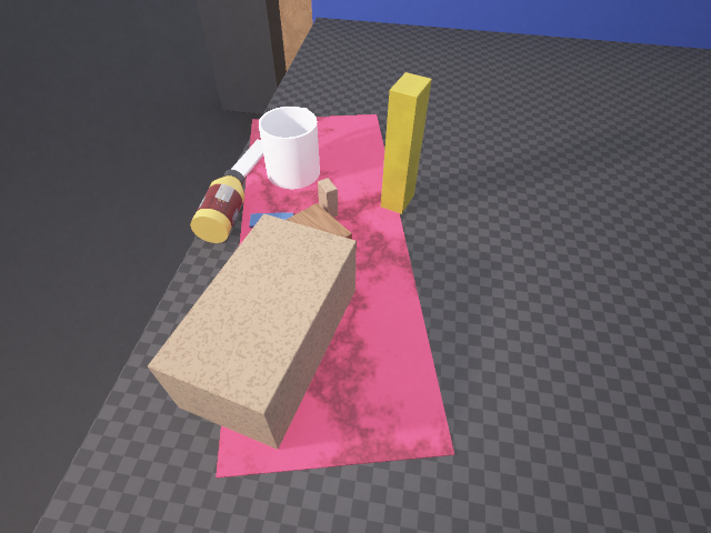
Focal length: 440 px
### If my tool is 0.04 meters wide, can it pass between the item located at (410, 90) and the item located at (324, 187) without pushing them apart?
Yes

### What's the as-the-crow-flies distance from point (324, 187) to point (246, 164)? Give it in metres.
0.18

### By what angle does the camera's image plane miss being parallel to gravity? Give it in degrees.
50

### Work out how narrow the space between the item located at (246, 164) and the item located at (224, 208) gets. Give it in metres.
0.03

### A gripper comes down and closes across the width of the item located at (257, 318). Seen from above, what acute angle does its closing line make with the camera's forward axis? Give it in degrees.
69

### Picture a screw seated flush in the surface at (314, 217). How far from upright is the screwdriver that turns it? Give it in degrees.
0

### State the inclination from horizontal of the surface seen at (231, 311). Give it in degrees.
0

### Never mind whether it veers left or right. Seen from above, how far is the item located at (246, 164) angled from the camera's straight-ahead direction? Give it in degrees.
19

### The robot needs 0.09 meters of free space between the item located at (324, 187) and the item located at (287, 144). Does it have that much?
No

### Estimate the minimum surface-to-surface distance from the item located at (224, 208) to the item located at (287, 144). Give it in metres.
0.04

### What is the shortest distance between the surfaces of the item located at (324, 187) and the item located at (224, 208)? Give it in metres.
0.11

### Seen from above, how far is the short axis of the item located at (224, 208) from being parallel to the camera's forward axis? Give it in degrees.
83

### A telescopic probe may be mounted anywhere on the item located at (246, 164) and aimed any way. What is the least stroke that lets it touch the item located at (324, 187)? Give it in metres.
0.14

